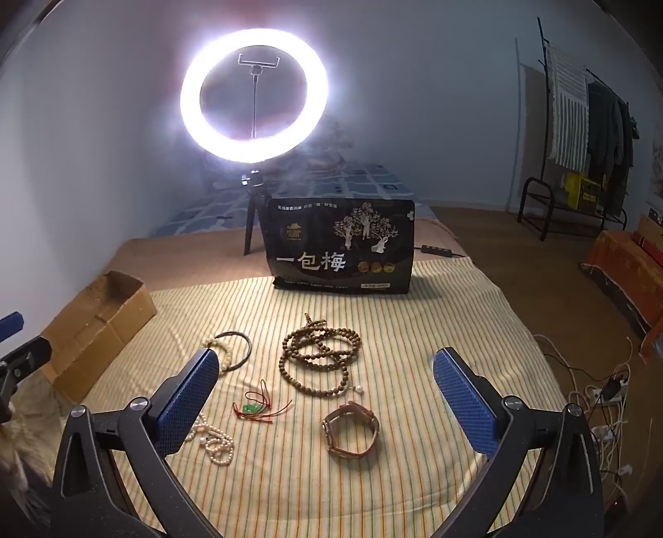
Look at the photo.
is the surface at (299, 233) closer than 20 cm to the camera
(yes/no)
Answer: no
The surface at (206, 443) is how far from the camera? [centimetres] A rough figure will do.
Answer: 21 cm
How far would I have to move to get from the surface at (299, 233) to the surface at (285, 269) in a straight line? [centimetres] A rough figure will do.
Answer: 6 cm
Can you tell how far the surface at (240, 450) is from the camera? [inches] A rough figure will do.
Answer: 8 in
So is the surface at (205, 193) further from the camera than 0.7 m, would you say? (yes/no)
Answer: yes
